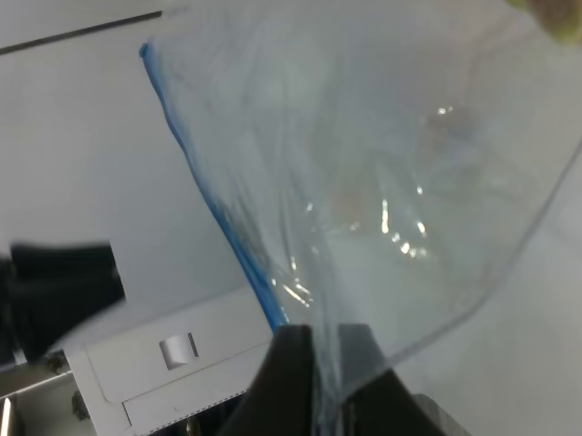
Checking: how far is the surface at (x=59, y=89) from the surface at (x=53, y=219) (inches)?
5.6
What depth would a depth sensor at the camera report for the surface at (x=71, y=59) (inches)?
23.6
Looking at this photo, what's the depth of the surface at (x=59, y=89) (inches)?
24.0
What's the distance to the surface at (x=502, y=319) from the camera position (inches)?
13.4
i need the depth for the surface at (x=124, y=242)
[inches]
28.8
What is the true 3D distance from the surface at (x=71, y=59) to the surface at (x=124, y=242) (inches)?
8.6
